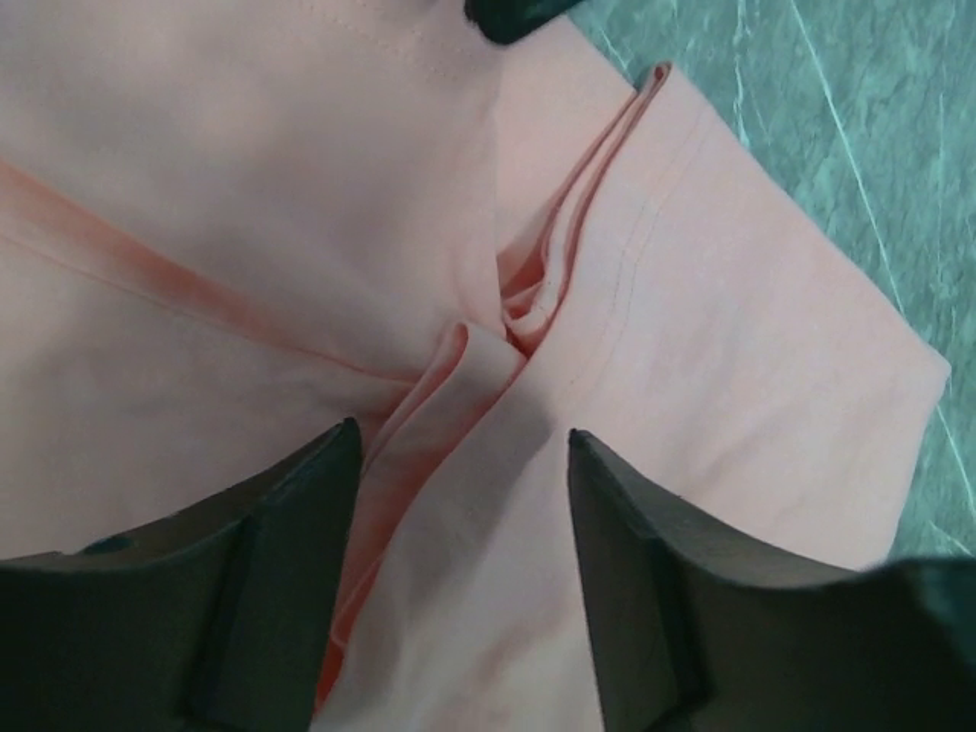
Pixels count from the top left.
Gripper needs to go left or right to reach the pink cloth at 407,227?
left

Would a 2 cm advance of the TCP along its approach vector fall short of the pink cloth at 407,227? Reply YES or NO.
YES

